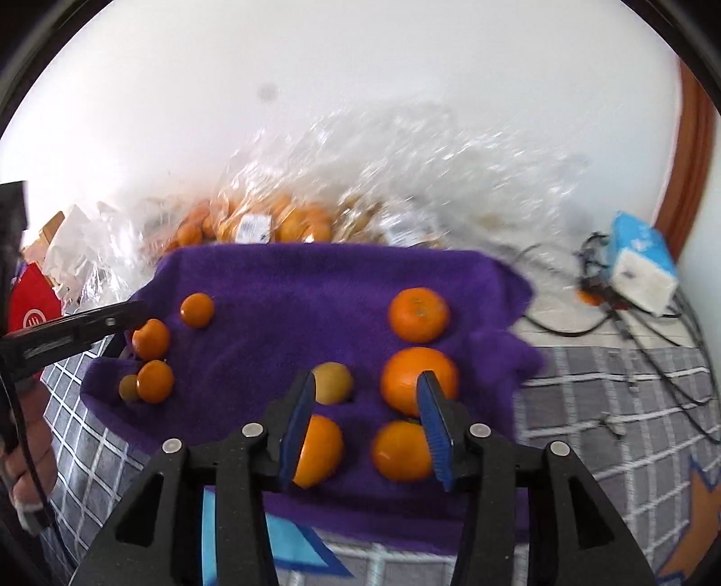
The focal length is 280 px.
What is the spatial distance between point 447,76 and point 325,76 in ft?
0.484

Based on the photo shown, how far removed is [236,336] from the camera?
21.5 centimetres

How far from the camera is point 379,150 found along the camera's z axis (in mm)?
282

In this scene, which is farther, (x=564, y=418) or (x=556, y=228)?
(x=556, y=228)

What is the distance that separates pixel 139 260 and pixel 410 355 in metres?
0.347

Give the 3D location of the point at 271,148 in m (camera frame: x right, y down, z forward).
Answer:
(-0.114, -0.189, 0.282)

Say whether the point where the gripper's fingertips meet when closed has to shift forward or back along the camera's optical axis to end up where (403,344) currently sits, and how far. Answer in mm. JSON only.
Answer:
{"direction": "forward", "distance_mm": 70}

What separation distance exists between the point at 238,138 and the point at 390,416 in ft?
1.321

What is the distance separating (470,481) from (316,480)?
0.093 meters

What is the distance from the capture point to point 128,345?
192 mm

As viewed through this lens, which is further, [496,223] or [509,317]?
[496,223]

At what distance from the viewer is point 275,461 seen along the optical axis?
2.62 inches

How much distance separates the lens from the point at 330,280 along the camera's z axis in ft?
0.807

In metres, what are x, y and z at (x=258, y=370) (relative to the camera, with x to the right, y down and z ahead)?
(-0.079, 0.047, 0.192)

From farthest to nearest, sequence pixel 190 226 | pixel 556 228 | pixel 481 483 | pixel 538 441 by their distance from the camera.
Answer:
1. pixel 190 226
2. pixel 556 228
3. pixel 538 441
4. pixel 481 483

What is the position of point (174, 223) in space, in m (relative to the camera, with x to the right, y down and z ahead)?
(-0.261, -0.113, 0.300)

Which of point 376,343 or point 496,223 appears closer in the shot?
point 376,343

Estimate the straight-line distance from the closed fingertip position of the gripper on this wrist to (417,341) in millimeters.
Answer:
72

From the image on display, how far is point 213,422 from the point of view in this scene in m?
0.162

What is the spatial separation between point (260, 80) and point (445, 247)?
1.063 ft

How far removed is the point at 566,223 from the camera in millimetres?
253

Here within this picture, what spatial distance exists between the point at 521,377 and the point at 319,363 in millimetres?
135

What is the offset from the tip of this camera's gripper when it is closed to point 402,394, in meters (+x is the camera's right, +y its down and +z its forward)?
(0.018, 0.011, 0.015)

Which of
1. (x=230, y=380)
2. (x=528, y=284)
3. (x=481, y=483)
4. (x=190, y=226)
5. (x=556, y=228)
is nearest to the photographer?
(x=481, y=483)

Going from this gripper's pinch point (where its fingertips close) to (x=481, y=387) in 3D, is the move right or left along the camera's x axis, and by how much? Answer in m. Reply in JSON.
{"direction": "right", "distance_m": 0.069}

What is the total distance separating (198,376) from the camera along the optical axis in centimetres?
18.8

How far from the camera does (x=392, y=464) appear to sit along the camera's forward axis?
0.405 ft
